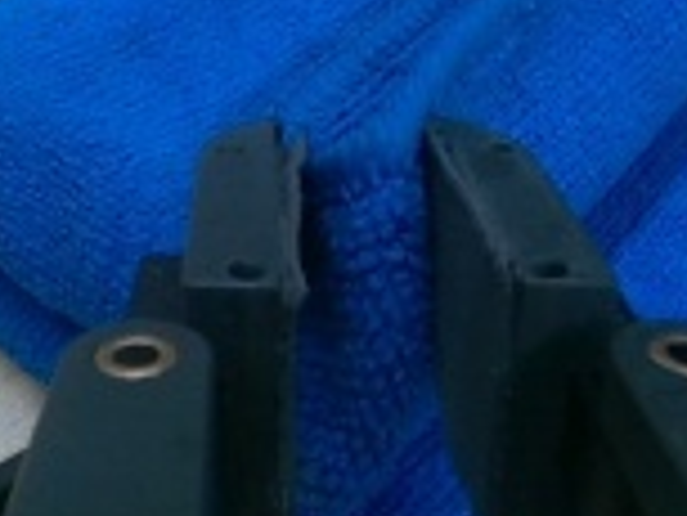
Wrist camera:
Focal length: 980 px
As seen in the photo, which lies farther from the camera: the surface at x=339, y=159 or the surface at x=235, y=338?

The surface at x=339, y=159

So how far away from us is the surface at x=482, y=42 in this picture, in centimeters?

Approx. 12.4 centimeters

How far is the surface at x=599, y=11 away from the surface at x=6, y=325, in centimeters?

Approx. 9.9 centimeters

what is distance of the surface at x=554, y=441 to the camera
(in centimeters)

Approx. 8.0 centimeters

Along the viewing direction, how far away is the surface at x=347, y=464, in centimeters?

Approx. 10.0 centimeters

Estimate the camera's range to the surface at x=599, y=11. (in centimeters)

Approx. 14.6 centimeters

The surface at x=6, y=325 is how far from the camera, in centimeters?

Approx. 14.0 centimeters

